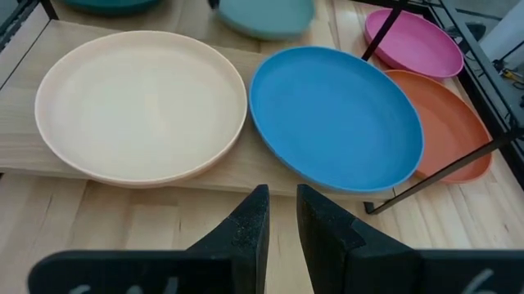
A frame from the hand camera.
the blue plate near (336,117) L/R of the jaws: right
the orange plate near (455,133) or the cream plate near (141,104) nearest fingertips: the cream plate
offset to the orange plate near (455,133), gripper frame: right 287mm, down 64mm, forward 288mm
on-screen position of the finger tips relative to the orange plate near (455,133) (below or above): below
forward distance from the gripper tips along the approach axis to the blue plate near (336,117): 207mm
